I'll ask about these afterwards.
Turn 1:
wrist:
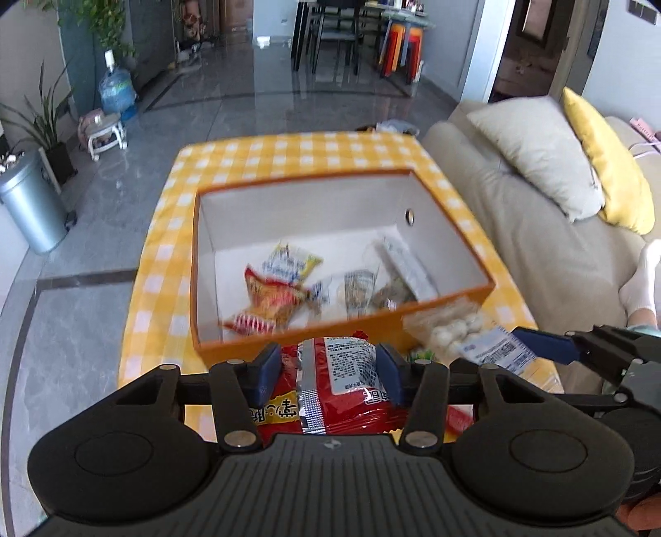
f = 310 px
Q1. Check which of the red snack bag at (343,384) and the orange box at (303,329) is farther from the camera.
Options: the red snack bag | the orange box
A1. the orange box

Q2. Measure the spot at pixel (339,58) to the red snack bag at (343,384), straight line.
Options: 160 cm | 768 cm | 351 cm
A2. 351 cm

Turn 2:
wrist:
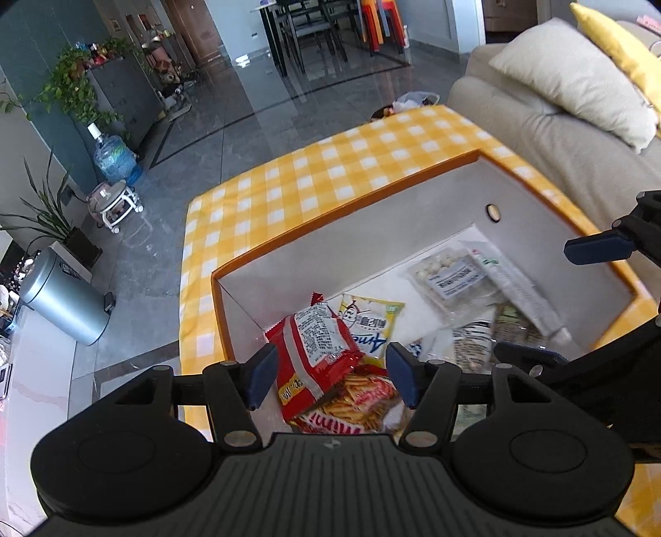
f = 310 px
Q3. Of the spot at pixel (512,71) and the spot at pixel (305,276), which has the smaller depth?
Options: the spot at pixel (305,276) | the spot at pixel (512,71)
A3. the spot at pixel (305,276)

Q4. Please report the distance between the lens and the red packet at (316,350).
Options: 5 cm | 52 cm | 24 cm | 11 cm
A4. 24 cm

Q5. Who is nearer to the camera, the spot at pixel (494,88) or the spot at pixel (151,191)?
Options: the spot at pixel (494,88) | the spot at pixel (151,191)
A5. the spot at pixel (494,88)

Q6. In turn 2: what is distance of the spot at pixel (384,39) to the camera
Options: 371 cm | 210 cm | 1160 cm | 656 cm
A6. 210 cm

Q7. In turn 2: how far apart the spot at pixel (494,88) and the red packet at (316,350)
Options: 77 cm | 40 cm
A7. 77 cm

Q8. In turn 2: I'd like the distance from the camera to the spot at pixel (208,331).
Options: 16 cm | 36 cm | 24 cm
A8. 36 cm

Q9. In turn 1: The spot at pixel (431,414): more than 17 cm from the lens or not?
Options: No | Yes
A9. No

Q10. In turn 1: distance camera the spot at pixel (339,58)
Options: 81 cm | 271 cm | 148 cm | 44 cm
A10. 271 cm

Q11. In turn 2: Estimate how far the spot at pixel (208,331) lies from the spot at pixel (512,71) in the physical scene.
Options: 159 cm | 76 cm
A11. 76 cm

